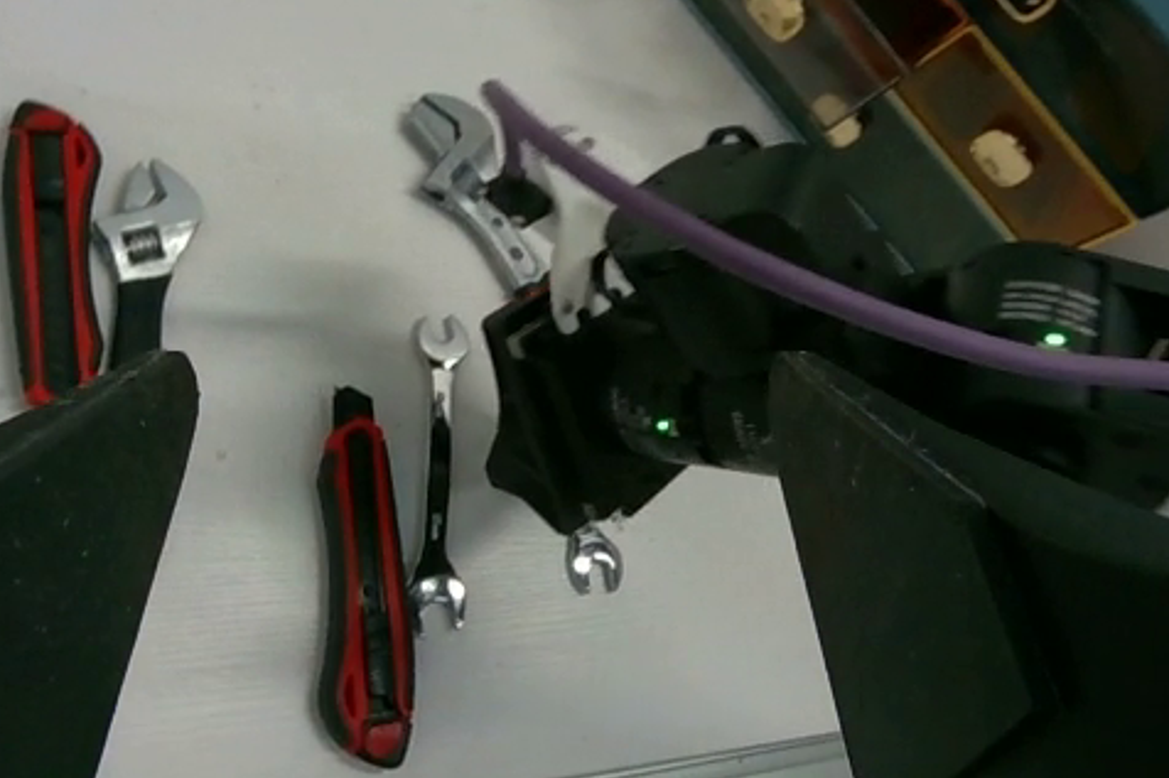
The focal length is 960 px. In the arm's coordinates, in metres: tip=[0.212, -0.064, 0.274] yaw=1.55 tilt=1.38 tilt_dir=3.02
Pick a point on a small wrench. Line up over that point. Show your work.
Small wrench: pixel (438, 585)
Where the gripper would land: (164, 601)
Gap right in the image ~ 0.117 m
Gap up in the image ~ 0.014 m
Image right, in the arm's axes = (cos(yaw), sin(yaw)) = (cos(1.55), sin(1.55)) = (0.021, 1.000)
Image up, in the arm's axes = (-sin(yaw), cos(yaw)) = (-1.000, 0.021)
Move = gap right * image right + gap up * image up = 0.117 * (0.021, 1.000) + 0.014 * (-1.000, 0.021) = (-0.012, 0.117) m
New position = tip + move = (0.212, -0.064) + (-0.012, 0.117) = (0.200, 0.053) m
Length of the move = sqrt((-0.012)**2 + 0.117**2) = 0.118 m
Lined up before the move (within 0.02 m)? 0.118 >= 0.02, so no
